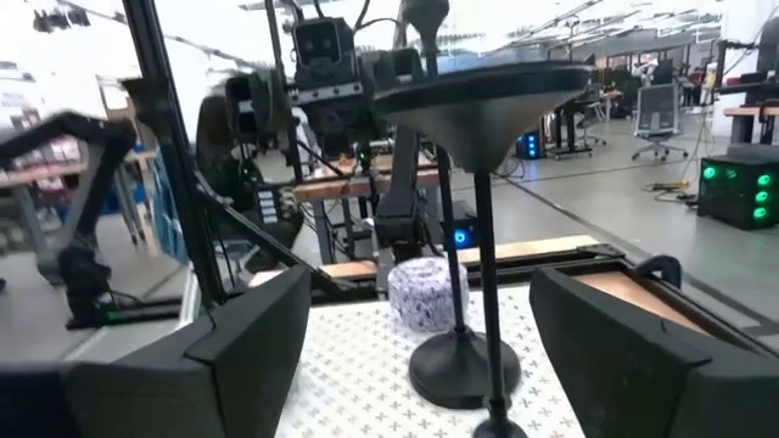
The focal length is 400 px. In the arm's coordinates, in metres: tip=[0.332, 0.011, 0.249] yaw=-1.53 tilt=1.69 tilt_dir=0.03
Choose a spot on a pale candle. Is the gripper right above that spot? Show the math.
Pale candle: at (425, 292)
Going straight down, the gripper lands: below the picture
Error right in the picture: about 0.005 m
Error up in the picture: about 0.158 m
Picture right, in the arm's axes = (cos(yaw), sin(yaw)) = (cos(-1.53), sin(-1.53)) = (0.041, -0.999)
Picture up, in the arm's axes = (-sin(yaw), cos(yaw)) = (0.999, 0.041)
Move = error right * picture right + error up * picture up = 0.005 * (0.041, -0.999) + 0.158 * (0.999, 0.041) = (0.158, 0.001) m
Target = tip + move = (0.332, 0.011) + (0.158, 0.001) = (0.490, 0.012) m
Length of the move = sqrt(0.158^2 + 0.001^2) = 0.158 m
Lined up (within 0.02 m)? 0.158 >= 0.02, so no
